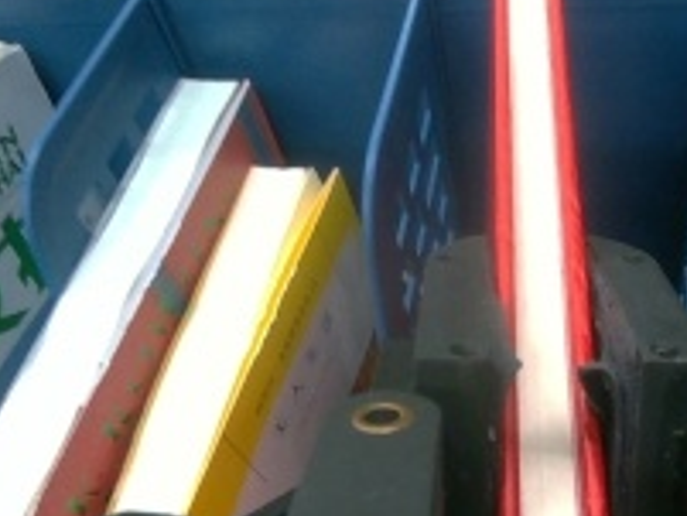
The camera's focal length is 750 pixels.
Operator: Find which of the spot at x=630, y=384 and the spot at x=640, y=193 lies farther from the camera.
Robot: It's the spot at x=640, y=193.
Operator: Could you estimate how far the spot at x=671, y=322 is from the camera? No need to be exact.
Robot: Somewhere near 8 centimeters.
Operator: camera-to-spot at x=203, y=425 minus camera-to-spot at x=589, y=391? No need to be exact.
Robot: Around 10 centimeters deeper.
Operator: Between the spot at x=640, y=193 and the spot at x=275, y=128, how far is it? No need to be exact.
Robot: About 13 centimeters.
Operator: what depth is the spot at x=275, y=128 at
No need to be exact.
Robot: 25 centimeters.
